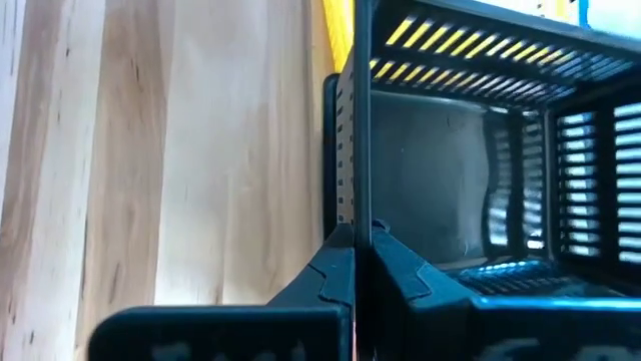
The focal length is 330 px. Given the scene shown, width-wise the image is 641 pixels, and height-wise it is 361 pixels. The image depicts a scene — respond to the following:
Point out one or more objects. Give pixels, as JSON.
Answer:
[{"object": "black basket", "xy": [345, 171]}]

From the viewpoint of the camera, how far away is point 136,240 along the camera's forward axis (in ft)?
0.71

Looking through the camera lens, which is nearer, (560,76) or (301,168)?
(560,76)

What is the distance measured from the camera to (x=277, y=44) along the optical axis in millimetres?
254

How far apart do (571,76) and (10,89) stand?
0.34 metres

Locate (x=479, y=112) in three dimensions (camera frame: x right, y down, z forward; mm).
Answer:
(108, -48, 229)

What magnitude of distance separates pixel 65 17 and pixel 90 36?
0.058 ft

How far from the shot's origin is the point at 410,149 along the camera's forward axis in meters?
0.21

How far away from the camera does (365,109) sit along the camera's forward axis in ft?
0.33

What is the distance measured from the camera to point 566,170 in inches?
9.38

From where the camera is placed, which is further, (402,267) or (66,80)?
(66,80)

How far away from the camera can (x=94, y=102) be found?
0.21 m

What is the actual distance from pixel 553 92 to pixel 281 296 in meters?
0.24

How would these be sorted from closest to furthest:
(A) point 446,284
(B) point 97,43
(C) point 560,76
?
(A) point 446,284, (C) point 560,76, (B) point 97,43

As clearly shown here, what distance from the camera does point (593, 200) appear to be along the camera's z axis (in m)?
0.22

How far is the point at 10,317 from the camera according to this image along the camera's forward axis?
0.633 ft

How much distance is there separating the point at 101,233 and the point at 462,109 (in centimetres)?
25.5

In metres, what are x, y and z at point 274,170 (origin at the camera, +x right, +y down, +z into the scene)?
(-0.039, -0.008, 0.247)
